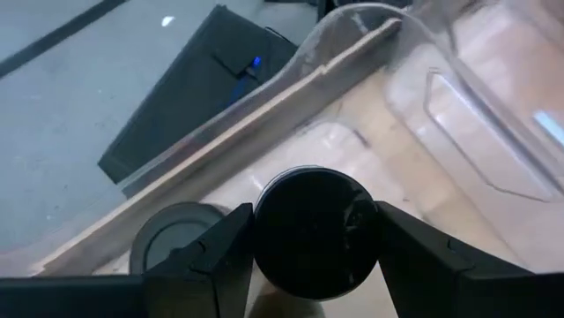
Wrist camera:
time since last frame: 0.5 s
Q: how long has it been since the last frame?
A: 0.5 s
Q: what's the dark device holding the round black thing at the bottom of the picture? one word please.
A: gripper
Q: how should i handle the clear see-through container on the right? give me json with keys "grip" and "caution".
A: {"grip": "hold it gently by the rim or edge", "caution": "don't squeeze hard, it looks thin and could bend or crack"}
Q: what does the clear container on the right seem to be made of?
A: it looks like it's made of clear plastic.
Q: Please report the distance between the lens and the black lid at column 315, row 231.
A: In camera coordinates, the black lid at column 315, row 231 has a depth of 93 mm.
